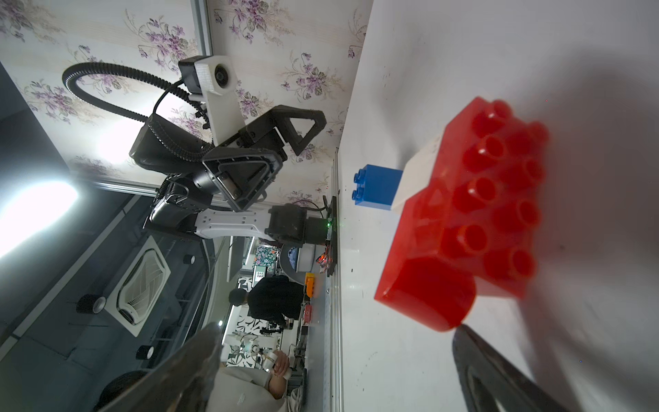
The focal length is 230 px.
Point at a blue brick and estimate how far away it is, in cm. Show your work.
Location: (378, 187)
Edge pixels: (372, 207), (379, 166)
Size in the image = sqrt((379 - 372)^2 + (207 - 166)^2) = 42 px
Real size ≈ 3.3 cm
Depth = focal length * real size / size in the image = 230 * 3.3 / 42 = 18.1 cm
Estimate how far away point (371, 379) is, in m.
0.22
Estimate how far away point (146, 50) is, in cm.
67.7
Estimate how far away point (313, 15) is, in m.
0.60
